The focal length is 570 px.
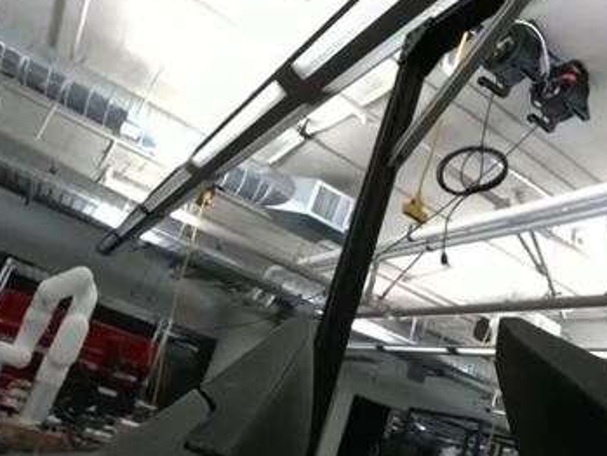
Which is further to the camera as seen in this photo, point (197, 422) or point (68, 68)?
point (68, 68)

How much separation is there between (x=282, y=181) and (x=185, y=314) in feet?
7.100

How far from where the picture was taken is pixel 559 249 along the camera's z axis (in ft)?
12.101

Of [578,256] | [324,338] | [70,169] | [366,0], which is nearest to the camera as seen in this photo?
[324,338]

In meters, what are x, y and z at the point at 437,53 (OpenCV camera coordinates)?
(0.213, -0.277, 0.886)

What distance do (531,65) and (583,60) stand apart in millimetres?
269

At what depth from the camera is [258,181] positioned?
3928 mm

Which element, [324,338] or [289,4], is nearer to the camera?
[324,338]

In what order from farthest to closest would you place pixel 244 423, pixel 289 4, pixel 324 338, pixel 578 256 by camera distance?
pixel 578 256, pixel 289 4, pixel 324 338, pixel 244 423

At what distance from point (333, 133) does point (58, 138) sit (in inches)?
90.41

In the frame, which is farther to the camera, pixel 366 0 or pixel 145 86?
pixel 145 86

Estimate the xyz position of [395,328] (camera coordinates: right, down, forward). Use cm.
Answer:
(94.9, 102.4, 567.1)

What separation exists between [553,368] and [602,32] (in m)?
2.565

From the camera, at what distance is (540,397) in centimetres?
8.2

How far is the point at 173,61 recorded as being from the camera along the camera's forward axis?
11.870 ft

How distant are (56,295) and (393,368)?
387.5 cm

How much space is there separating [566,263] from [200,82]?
9.071 feet

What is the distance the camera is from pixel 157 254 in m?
5.590

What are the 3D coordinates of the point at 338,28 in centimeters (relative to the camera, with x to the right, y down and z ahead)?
(11.8, -64.8, 185.7)

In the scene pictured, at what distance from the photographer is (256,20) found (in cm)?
302.1

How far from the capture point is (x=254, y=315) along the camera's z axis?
5.772 meters

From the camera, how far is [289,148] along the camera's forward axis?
3.924 m

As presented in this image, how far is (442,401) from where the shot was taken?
5491 mm
